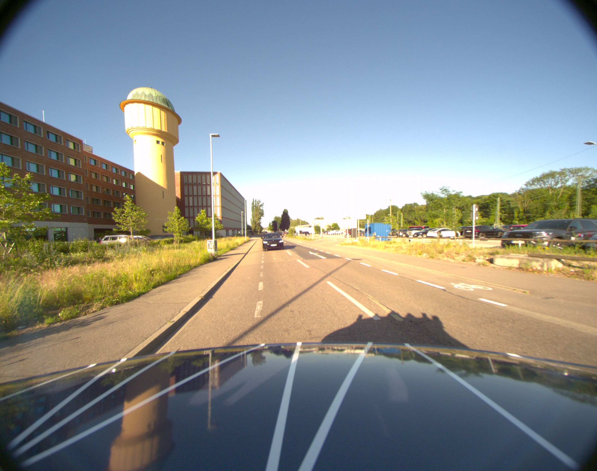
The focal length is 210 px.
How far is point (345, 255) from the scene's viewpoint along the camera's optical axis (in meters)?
15.0

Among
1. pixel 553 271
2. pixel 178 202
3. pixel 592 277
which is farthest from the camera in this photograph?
pixel 178 202

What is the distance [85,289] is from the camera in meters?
5.80

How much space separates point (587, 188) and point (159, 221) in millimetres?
135141

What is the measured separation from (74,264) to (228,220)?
66.4 meters

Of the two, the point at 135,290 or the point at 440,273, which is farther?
the point at 440,273

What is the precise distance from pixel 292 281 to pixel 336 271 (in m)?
2.30

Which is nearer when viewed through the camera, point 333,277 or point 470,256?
point 333,277

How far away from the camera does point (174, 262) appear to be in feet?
33.2

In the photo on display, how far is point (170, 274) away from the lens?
26.5 ft

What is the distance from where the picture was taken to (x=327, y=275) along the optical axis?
8237mm

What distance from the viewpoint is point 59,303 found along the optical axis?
5.05 meters

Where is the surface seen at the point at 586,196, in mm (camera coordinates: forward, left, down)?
(71464, -97897, -14068)

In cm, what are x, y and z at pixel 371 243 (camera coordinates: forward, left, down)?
(2095, -721, 57)

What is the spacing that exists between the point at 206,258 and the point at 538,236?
56.2 feet

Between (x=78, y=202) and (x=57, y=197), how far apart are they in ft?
12.1

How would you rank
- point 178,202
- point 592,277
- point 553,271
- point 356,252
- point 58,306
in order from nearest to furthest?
point 58,306, point 592,277, point 553,271, point 356,252, point 178,202

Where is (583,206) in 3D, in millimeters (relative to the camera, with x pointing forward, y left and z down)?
(72157, -97687, -10739)

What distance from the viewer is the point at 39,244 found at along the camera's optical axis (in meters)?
11.5

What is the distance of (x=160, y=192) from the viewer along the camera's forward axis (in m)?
51.1

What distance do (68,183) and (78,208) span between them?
4.83 metres

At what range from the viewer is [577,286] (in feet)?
18.6

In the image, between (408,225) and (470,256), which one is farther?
(408,225)
